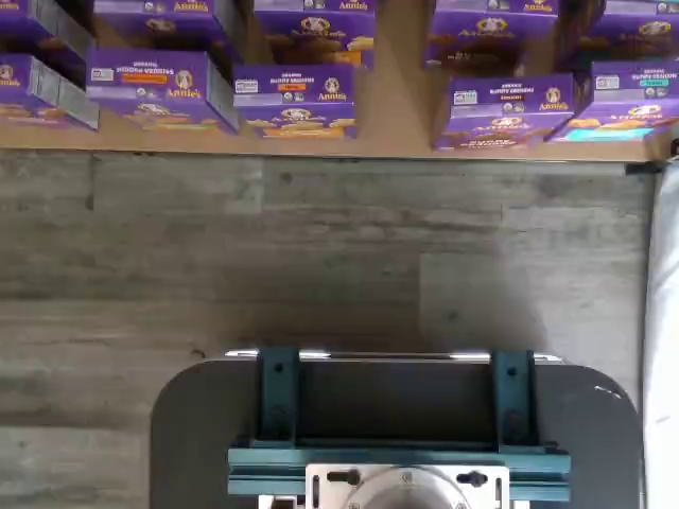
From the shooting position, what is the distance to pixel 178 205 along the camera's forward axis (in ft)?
3.295

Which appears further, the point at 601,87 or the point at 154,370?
the point at 154,370

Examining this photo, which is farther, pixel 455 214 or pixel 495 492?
pixel 455 214

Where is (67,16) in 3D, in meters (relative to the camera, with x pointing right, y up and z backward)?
(-0.366, 0.325, -0.837)

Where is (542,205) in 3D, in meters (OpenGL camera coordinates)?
(0.298, 0.093, -0.985)

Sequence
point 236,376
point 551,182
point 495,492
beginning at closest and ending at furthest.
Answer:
point 495,492 < point 236,376 < point 551,182

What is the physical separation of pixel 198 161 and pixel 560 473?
686 millimetres

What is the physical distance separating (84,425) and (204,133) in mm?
498

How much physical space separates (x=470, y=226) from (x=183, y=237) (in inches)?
17.69

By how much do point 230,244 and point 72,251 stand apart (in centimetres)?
24.8

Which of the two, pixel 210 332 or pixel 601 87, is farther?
pixel 210 332

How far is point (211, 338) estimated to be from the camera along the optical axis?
3.303 ft

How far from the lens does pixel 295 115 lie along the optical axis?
77.2 centimetres

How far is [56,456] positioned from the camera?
1020 millimetres

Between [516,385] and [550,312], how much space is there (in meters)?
0.383

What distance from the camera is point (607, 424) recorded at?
641 millimetres

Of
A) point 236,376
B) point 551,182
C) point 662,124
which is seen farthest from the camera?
point 551,182

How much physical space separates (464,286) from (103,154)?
1.969 feet

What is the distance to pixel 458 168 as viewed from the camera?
3.239ft

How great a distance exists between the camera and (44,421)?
3.343 feet

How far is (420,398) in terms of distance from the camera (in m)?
0.685

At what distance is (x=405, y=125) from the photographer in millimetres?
910

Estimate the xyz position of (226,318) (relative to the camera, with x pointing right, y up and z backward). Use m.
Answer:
(-0.192, -0.083, -1.005)
